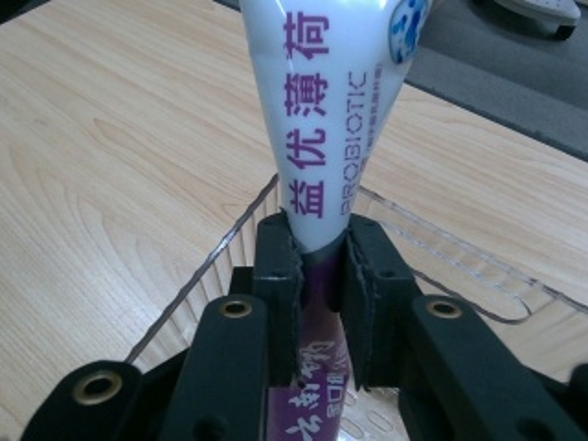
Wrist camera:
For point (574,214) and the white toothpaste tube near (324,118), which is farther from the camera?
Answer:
point (574,214)
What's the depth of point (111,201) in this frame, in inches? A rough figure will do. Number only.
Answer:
10
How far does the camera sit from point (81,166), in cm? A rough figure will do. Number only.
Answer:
26
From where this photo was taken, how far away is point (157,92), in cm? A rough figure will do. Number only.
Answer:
31
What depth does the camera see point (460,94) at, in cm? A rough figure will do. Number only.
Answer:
128
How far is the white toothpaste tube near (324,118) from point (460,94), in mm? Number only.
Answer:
1365
